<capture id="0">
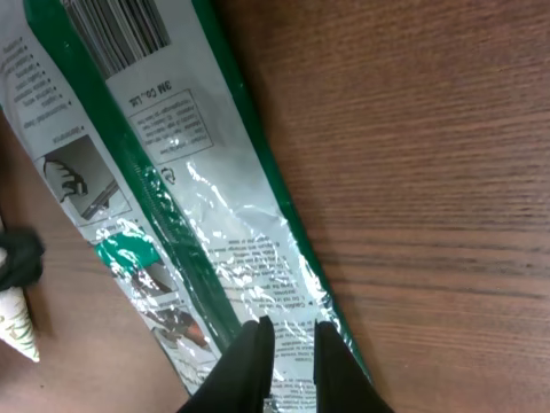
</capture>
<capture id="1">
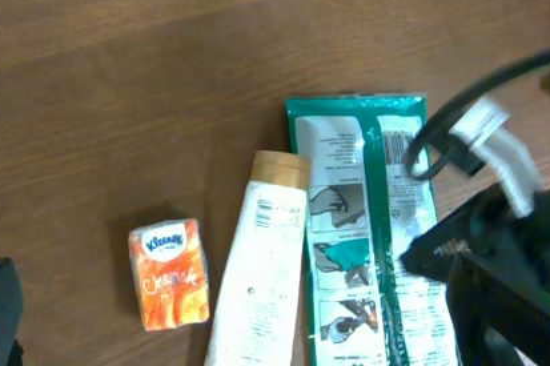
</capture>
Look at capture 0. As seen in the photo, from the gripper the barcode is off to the left.
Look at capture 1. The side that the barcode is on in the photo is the right.
